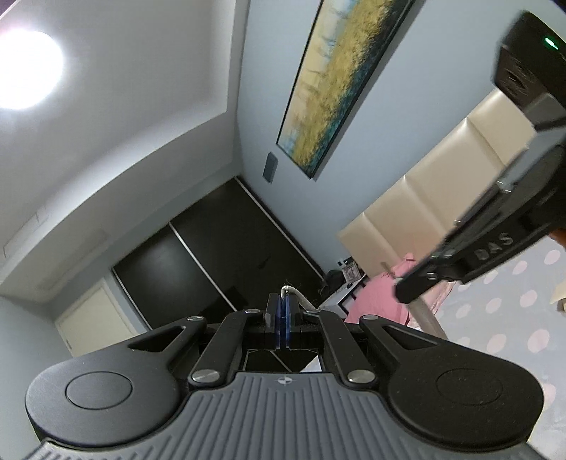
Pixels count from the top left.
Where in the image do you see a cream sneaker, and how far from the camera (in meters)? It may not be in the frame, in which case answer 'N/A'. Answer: N/A
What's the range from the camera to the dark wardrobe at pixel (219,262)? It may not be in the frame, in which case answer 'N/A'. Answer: 2.64 meters
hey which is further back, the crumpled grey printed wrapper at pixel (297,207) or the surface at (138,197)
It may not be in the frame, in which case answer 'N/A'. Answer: N/A
